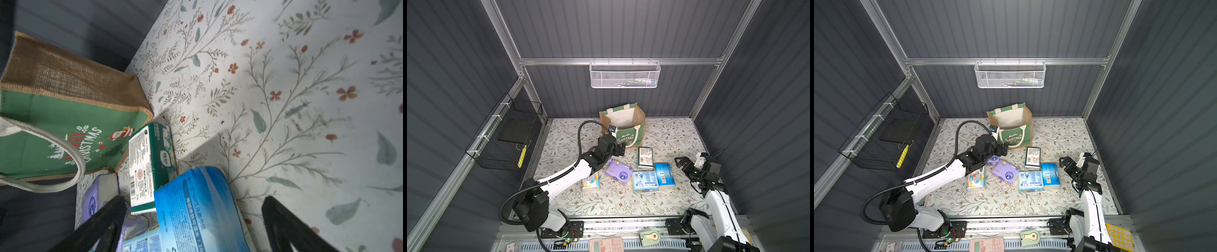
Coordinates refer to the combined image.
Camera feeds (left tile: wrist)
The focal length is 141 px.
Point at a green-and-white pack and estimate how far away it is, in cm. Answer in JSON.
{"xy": [148, 161], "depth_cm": 24.2}
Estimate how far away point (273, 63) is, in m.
0.189
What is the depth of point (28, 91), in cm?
20.7
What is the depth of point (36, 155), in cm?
26.5
